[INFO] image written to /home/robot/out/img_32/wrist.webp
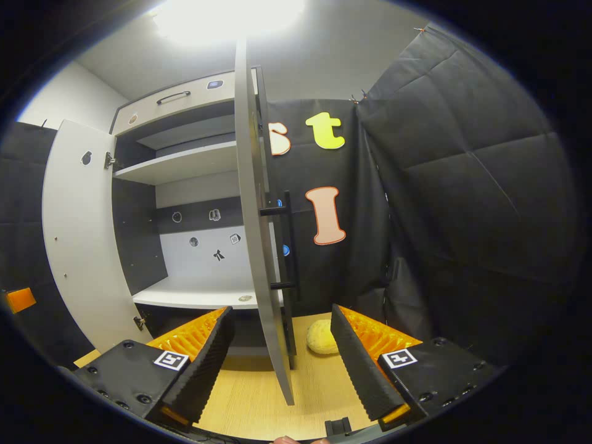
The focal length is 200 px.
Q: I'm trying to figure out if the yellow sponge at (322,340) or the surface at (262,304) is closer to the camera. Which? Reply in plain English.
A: It looks like the surface at (262,304) is nearer.
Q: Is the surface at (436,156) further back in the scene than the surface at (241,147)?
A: Yep
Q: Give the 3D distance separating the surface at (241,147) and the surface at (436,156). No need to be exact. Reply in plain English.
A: About 67 cm apart.
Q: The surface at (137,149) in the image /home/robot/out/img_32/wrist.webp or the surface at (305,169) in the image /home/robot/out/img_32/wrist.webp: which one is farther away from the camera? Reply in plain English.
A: The surface at (305,169) in the image /home/robot/out/img_32/wrist.webp lies farther out.
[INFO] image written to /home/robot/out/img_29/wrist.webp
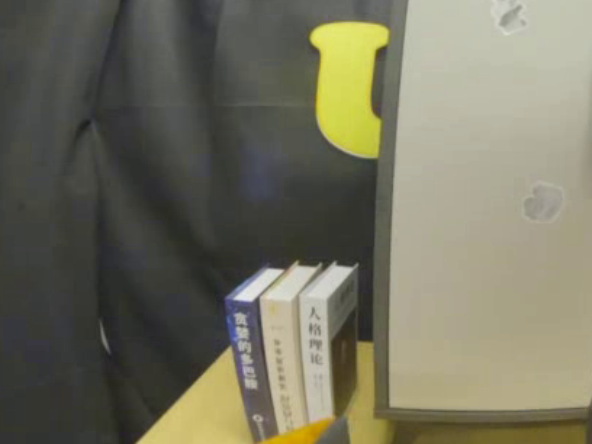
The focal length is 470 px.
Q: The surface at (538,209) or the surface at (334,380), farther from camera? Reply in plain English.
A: The surface at (334,380) is the more distant one.
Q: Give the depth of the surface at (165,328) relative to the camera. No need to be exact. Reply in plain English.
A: Around 116 cm.
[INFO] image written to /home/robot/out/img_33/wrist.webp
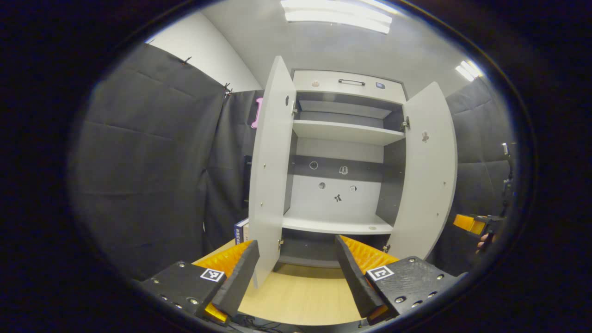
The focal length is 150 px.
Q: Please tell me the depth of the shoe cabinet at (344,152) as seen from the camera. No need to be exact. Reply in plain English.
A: It's 85 cm away.
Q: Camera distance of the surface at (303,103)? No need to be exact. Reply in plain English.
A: I'd say 74 cm.
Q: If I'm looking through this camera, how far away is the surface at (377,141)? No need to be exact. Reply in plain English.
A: The depth is 71 cm.
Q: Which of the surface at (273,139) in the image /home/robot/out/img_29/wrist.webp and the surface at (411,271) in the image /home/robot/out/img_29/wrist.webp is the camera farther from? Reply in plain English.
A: Looks like the surface at (273,139) in the image /home/robot/out/img_29/wrist.webp.
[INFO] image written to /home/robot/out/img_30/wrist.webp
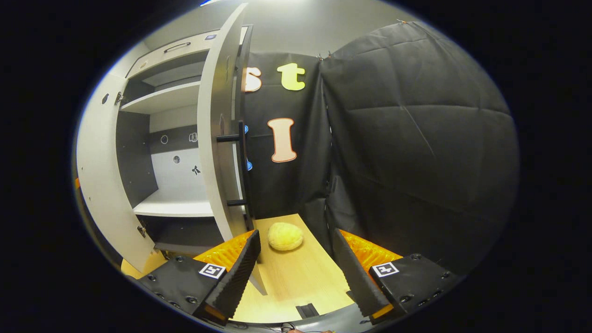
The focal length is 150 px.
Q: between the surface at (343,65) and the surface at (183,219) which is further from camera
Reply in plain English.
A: The surface at (343,65) is more distant.
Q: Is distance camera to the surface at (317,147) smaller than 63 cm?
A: Nope
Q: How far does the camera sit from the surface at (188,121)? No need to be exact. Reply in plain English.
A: The surface at (188,121) sits about 46 cm away.
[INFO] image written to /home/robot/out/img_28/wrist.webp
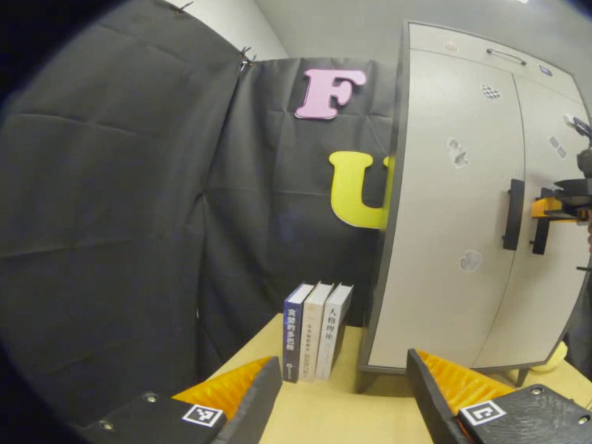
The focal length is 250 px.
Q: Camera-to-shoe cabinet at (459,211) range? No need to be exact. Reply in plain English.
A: The camera is 38 cm from the shoe cabinet at (459,211).
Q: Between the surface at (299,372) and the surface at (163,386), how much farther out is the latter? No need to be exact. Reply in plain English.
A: It's 18 cm deeper.
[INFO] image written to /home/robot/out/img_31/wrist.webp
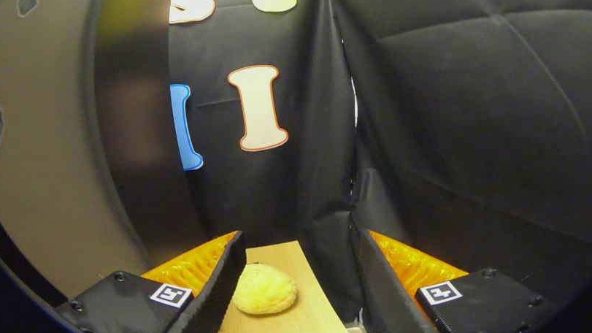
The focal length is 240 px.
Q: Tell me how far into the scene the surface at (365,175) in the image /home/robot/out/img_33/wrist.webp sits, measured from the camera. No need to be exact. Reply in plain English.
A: 82 cm or so.
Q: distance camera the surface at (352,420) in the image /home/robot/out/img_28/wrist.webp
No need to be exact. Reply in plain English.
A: 37 cm.
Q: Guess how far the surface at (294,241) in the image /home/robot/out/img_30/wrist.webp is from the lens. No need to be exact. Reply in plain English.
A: I'd estimate 61 cm.
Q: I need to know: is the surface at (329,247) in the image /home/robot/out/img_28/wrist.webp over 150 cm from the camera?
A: Nope
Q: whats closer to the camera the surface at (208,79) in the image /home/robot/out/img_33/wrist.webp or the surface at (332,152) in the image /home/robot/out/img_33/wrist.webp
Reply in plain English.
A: That would be the surface at (332,152) in the image /home/robot/out/img_33/wrist.webp.
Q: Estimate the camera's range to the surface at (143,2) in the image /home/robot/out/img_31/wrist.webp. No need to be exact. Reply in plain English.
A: Estimated at 25 cm.
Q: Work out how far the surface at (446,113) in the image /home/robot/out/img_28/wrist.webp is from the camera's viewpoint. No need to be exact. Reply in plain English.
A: Depth: 38 cm.
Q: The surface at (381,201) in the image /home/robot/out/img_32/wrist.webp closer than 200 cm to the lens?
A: Yep
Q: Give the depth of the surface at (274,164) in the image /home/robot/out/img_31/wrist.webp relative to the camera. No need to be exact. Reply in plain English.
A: Its depth is about 80 cm.
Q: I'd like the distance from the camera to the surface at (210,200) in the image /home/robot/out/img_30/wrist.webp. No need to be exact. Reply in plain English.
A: About 15 cm.
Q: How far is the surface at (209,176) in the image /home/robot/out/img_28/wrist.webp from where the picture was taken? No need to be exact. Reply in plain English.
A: Maybe 108 cm.
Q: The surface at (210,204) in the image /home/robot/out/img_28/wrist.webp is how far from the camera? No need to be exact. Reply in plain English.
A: Roughly 107 cm.
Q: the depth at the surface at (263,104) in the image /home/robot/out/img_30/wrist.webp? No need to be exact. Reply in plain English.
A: 84 cm from the camera.
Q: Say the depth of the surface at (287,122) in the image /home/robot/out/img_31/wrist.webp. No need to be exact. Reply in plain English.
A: Looks like 78 cm.
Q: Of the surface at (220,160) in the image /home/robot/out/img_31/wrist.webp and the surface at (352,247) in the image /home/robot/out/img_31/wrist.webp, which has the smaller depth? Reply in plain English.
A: the surface at (220,160) in the image /home/robot/out/img_31/wrist.webp
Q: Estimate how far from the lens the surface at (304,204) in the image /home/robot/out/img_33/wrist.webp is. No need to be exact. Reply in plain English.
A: 86 cm, roughly.
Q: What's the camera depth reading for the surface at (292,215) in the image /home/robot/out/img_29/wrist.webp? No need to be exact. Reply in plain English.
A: Depth: 106 cm.
